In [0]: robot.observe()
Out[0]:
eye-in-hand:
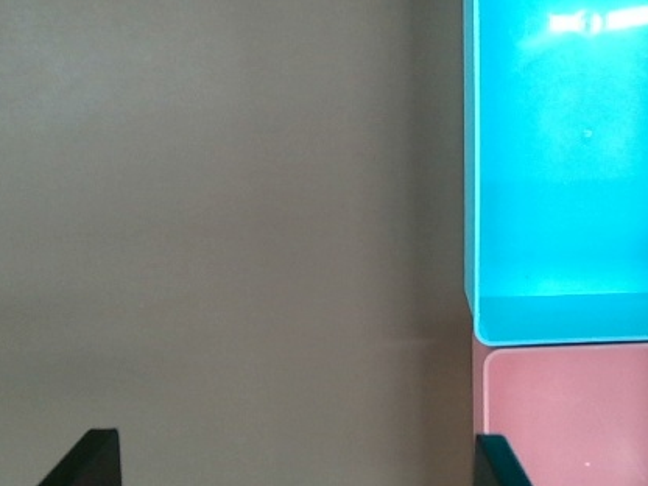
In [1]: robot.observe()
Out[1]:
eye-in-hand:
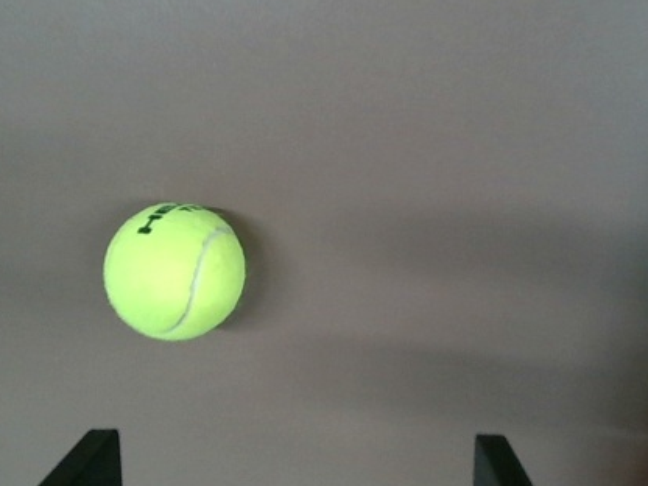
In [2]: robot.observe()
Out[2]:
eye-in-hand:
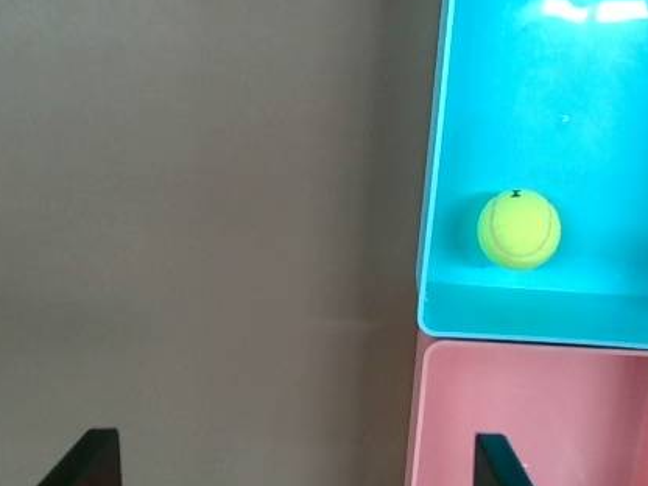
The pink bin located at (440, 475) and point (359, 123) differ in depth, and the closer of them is point (359, 123).
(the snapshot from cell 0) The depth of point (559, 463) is 24 inches.
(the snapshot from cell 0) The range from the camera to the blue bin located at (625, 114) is 21 inches.
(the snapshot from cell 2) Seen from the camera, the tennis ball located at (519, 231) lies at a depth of 18 inches.
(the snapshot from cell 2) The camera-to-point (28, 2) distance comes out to 19 inches.
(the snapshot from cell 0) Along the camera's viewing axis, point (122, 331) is 24 inches out.
